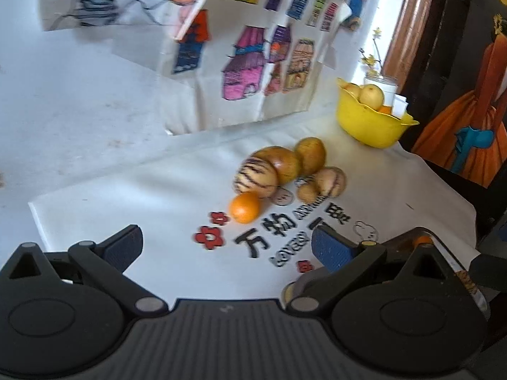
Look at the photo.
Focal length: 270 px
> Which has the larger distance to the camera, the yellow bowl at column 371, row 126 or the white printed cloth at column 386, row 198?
the yellow bowl
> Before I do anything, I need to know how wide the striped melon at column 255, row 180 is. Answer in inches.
2.1 in
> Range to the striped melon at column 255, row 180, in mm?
300 mm
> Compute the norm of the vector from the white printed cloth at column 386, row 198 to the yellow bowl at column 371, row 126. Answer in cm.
17.3 cm
